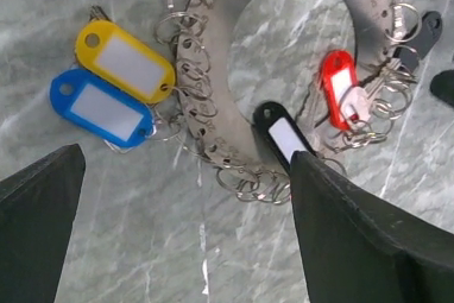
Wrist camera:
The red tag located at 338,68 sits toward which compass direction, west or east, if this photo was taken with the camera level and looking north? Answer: East.
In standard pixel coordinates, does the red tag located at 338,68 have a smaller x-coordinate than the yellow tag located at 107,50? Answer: No.
